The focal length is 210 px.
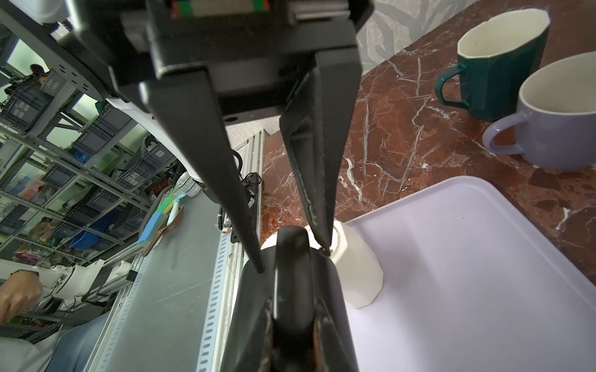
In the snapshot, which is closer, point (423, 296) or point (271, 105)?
point (271, 105)

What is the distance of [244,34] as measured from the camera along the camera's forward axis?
0.216ft

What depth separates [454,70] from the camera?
0.957ft

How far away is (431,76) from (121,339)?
0.96 metres

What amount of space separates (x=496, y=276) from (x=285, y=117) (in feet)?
0.92

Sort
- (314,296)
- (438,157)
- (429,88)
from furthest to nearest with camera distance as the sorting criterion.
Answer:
(429,88), (438,157), (314,296)

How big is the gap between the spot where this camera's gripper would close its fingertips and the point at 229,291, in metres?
0.38

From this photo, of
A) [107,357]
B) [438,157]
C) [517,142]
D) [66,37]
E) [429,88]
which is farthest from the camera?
[107,357]

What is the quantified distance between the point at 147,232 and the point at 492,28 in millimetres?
955

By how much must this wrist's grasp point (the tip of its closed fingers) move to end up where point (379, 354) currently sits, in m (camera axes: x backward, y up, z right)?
(-0.150, -0.133, 0.103)

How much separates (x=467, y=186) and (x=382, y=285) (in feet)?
0.57

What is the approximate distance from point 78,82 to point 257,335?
0.33 meters

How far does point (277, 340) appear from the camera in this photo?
7.1cm

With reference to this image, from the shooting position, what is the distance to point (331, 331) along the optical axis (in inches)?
2.85

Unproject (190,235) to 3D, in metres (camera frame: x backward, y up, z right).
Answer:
(-0.632, -0.136, -0.304)

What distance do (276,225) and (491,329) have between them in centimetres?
34.6

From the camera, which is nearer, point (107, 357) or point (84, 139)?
point (107, 357)

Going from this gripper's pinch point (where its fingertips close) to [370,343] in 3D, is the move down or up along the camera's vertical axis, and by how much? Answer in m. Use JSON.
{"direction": "down", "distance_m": 0.128}

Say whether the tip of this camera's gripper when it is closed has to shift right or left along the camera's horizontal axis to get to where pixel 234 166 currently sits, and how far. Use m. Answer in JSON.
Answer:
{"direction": "left", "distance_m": 0.021}

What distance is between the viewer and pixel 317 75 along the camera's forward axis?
0.07 m

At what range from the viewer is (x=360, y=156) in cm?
43.6

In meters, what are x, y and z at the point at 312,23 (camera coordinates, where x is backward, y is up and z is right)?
(-0.072, 0.053, 0.007)

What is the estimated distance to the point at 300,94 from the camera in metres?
0.09

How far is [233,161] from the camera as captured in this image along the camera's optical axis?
7.4 centimetres

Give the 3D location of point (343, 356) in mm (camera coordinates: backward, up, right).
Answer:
(-63, -47, 16)

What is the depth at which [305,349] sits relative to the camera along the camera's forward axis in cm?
6.9

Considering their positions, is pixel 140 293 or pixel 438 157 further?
pixel 140 293
